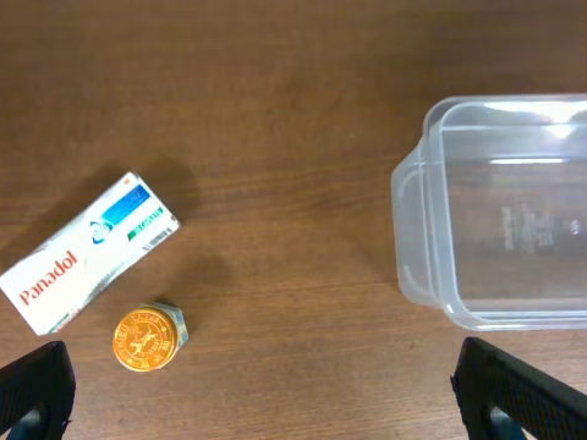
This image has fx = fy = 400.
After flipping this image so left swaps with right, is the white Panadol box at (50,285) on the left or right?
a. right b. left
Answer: a. right
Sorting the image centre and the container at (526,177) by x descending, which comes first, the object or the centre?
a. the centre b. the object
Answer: b. the object
